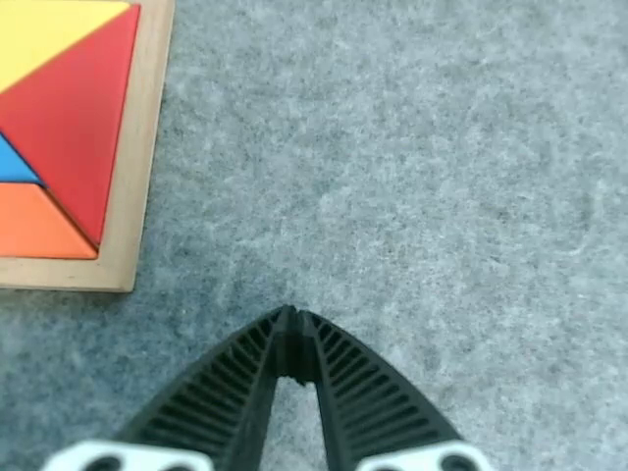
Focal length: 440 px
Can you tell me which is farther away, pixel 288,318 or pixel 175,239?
Pixel 175,239.
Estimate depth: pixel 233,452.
Approximately 7.8cm.
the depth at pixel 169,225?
Approximately 15.6cm.
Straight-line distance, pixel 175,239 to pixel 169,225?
Approximately 0.6cm.
